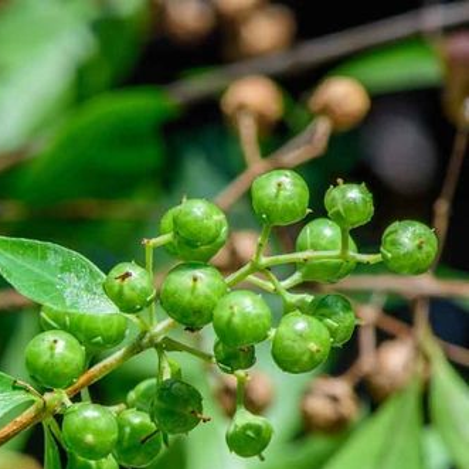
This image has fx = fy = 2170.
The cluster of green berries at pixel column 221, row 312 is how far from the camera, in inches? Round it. The depth is 7 in.
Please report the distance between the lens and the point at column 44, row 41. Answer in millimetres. The camera is 332 mm from the point at column 44, row 41.
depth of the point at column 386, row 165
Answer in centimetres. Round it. I'd estimate 33 cm.
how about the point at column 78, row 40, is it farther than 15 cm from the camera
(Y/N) Y
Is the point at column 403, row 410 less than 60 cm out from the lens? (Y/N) Y
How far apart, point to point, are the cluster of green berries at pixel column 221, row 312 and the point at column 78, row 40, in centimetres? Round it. Around 17 cm.
